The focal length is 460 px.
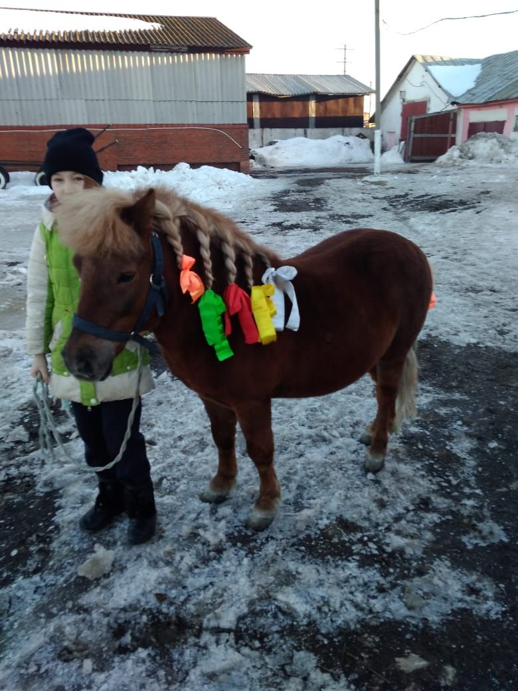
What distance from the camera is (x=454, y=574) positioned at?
6.84 feet

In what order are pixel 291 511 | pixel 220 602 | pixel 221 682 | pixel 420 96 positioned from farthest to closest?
1. pixel 420 96
2. pixel 291 511
3. pixel 220 602
4. pixel 221 682

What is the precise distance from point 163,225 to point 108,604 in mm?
1606

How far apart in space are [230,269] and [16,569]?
1715mm

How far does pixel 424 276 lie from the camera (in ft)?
8.84

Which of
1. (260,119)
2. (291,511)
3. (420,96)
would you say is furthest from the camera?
(260,119)

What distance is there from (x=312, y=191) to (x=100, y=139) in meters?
8.29

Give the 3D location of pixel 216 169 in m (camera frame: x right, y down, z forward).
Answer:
(-1.46, -6.09, 15.94)

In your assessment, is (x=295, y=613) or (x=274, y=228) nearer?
(x=295, y=613)

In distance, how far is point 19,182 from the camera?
1475 cm

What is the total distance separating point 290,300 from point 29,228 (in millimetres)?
8617

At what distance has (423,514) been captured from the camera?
2445 mm

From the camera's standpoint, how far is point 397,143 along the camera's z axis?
29.3 m

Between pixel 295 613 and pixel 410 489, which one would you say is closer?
pixel 295 613

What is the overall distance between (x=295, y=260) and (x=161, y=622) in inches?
72.7

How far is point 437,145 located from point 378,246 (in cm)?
2449

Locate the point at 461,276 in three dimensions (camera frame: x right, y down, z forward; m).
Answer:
(2.66, -0.90, 6.07)

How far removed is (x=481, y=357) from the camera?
4.07 m

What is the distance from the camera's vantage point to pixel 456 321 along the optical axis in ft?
15.7

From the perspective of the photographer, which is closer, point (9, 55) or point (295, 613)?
point (295, 613)

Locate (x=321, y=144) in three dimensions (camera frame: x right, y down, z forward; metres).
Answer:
(3.86, -12.50, 28.72)

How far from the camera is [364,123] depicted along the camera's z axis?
3528 cm

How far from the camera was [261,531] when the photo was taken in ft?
7.85
